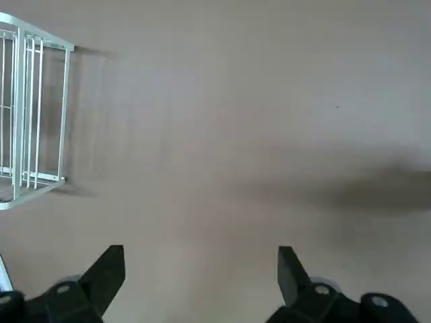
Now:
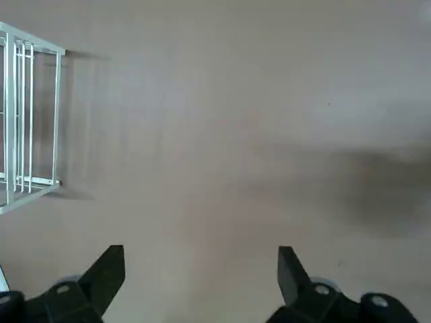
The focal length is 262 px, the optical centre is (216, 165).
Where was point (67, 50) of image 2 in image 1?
[76, 46]
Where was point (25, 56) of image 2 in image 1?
[35, 51]
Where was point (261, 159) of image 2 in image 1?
[268, 160]
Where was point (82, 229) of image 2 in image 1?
[86, 226]
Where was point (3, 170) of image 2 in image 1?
[8, 165]
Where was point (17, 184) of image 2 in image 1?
[23, 180]
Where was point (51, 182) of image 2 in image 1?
[56, 178]
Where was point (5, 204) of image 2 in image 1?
[11, 199]
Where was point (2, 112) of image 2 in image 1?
[9, 106]
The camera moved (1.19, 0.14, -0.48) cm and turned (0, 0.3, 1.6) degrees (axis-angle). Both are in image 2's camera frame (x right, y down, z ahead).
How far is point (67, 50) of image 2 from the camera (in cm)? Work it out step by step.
In image 1: (76, 46)
Lens distortion: small
Without the rotation = (76, 46) rotated by (0, -0.3, -1.6) degrees = (71, 50)
Disparity in x = 71 - 67 = 4 px, too small to triangulate
Depth by eye: about 56.7 cm
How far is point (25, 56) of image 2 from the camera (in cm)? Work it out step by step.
In image 1: (35, 51)
Lens distortion: small
Without the rotation = (35, 51) rotated by (0, -0.3, -1.6) degrees = (30, 56)
Disparity in x = 30 - 25 = 5 px, too small to triangulate
Depth by eye: about 55.8 cm
